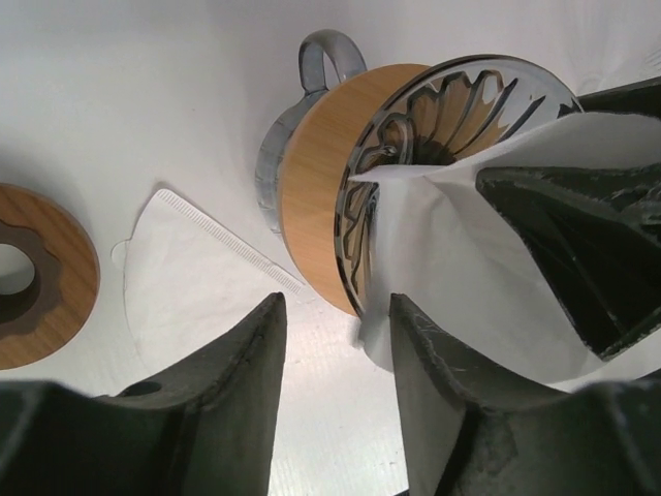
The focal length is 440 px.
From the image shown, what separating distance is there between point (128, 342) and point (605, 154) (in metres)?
0.276

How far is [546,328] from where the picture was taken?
0.160 m

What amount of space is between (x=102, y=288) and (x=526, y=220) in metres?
0.241

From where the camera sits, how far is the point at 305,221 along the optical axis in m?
0.194

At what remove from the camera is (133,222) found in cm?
27.0

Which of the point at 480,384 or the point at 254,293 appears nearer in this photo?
the point at 480,384

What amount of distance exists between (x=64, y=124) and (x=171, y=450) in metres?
0.250

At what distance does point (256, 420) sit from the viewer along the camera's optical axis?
0.316 ft

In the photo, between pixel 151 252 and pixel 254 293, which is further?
pixel 254 293

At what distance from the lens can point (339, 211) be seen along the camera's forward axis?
14.0cm

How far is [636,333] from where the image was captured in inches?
4.76

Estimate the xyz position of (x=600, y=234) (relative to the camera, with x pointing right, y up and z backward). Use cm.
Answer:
(7.7, 0.4, -12.4)

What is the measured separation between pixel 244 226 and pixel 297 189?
11.1 centimetres

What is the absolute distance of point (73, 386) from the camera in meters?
0.280

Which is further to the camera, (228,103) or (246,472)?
(228,103)

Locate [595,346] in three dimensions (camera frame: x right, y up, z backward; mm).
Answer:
(87, -32, -143)

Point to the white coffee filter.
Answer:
[461, 259]

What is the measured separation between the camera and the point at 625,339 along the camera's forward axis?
12.7 cm
